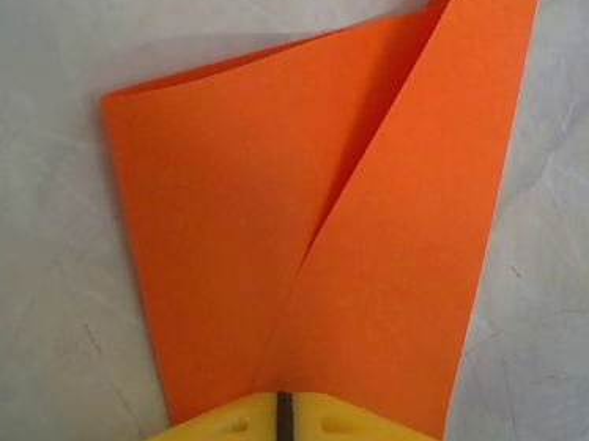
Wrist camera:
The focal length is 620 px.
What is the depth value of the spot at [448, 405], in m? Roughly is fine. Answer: 0.12m
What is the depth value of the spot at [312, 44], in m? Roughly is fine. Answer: 0.08m
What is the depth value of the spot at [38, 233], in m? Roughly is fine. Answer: 0.07m
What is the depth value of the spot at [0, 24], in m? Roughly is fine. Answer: 0.06m
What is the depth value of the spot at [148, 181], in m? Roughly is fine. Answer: 0.07m
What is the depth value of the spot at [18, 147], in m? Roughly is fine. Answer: 0.06m
